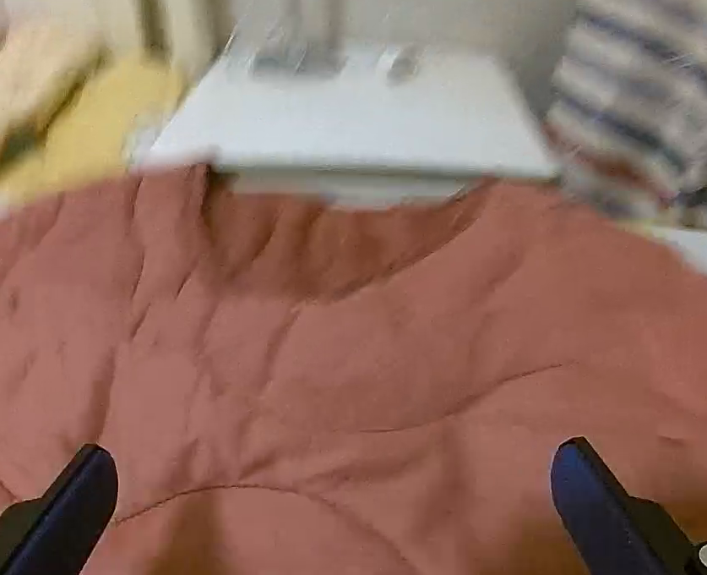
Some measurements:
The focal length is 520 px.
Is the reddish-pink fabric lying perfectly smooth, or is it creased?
The reddish-pink fabric is creased, with visible folds and wrinkles.
Estimate the distance from the camera to the point at x=407, y=483. A rough figure will do. Answer in a sentence.
Along the camera's viewing axis, the point at x=407, y=483 is 5 inches out.
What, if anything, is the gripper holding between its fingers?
Nothing
how far past the point at x=134, y=451 is the point at x=514, y=205, depth-wise
A rough figure will do. Answer in a sentence.
How much farther the point at x=514, y=205 is than the point at x=134, y=451 from the camera: 5 inches.
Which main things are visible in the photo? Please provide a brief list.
Reddish-pink quilted fabric, white tabletop, yellow fabric, striped fabric, gripper fingers
How much greater is the camera distance to the white nightstand at x=349, y=125 than to the point at x=585, y=244? A rough figure will do. Answer in a sentence.
The front-to-back separation from the point at x=585, y=244 back to the white nightstand at x=349, y=125 is 17 inches.
What's the front-to-back distance from the point at x=633, y=503 to the point at x=437, y=491, relative to the camera? A rough figure will do. Answer in a sentence.
From the viewpoint, the point at x=437, y=491 is farther than the point at x=633, y=503 by approximately 2 inches.
